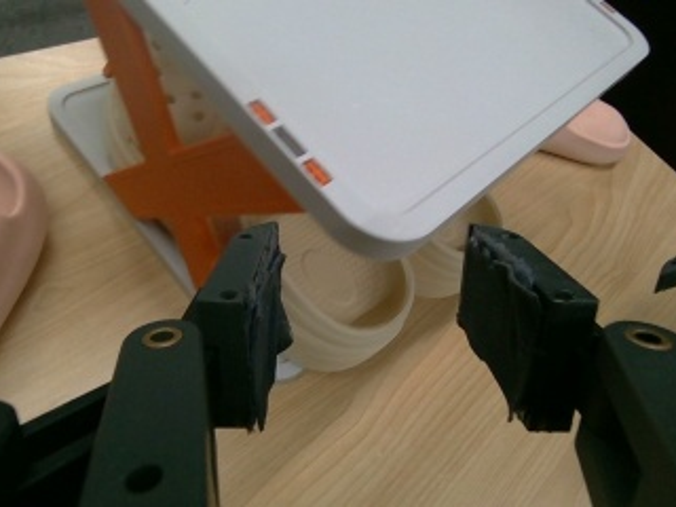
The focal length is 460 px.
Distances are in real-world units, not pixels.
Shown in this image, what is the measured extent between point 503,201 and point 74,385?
1.181ft

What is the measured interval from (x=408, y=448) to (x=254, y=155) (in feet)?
0.689

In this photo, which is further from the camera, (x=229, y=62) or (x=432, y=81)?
(x=432, y=81)

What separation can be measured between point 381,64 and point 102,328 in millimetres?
207

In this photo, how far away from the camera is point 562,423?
0.264 feet

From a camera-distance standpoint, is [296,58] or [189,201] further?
[189,201]

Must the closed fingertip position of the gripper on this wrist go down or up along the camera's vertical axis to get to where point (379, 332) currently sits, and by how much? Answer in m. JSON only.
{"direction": "down", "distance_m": 0.034}

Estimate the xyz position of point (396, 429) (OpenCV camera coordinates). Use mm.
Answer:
(36, 109, 283)

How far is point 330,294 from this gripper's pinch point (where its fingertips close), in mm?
154

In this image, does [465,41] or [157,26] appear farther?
[465,41]

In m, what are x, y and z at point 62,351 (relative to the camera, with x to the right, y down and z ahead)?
(-0.151, 0.054, 0.245)

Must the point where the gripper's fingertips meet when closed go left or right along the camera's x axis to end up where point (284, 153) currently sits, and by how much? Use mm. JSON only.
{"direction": "left", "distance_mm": 23}

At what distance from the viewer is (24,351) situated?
0.240 metres

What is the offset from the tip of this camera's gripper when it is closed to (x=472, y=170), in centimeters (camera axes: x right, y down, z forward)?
(4.0, -3.7, 4.7)

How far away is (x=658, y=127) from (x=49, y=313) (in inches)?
30.66

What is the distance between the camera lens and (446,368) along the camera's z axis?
0.316 m

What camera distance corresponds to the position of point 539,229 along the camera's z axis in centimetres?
41.5

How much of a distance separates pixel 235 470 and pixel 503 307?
0.208 metres

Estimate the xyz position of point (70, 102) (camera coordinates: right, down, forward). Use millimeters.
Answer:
(-187, -105, 314)

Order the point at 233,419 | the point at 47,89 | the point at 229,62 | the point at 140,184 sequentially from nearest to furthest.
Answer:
1. the point at 233,419
2. the point at 229,62
3. the point at 140,184
4. the point at 47,89

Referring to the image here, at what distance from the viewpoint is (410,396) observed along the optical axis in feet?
0.975

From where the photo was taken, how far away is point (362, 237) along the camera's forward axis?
134mm

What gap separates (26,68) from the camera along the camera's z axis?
0.328 m

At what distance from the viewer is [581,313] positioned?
73 millimetres

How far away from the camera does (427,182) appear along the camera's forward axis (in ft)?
0.501

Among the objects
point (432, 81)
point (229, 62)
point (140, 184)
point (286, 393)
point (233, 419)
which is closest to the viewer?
point (233, 419)

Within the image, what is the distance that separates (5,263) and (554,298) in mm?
258
